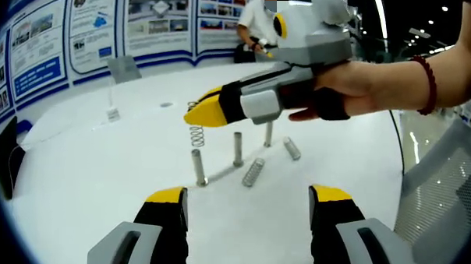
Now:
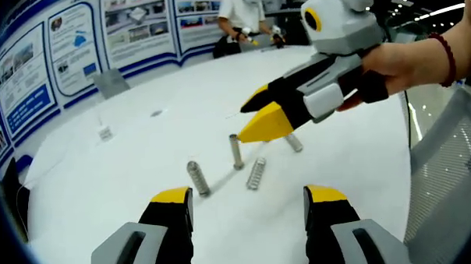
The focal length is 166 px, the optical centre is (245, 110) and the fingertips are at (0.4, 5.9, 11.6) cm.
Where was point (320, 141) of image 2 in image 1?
[317, 152]
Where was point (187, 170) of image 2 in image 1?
[191, 155]
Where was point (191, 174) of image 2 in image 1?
[193, 159]
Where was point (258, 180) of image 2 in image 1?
[254, 178]
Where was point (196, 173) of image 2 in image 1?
[197, 159]
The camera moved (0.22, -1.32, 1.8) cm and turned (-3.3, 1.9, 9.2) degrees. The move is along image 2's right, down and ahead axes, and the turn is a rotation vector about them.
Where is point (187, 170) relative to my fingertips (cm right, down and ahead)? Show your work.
Match in image 1: (191, 155)
Lens distortion: too large to triangulate
Estimated depth: about 17.1 cm
Right of the camera: about -6.5 cm
Down from the camera: about 6.7 cm
Offset = (right, down, depth) - fingertips = (-6.5, 6.7, 17.1) - (0.4, 5.9, 11.6) = (-6.9, 0.8, 5.5) cm
Between the fingers? no
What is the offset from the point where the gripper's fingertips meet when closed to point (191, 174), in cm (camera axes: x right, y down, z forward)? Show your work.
Match in image 1: (193, 159)
Lens distortion: too large to triangulate
Estimated depth: about 17.2 cm
Right of the camera: about -6.1 cm
Down from the camera: about 7.2 cm
Offset = (right, down, depth) - fingertips = (-6.1, 7.2, 17.2) - (0.4, 5.9, 11.6) = (-6.5, 1.3, 5.6) cm
Between the fingers? no
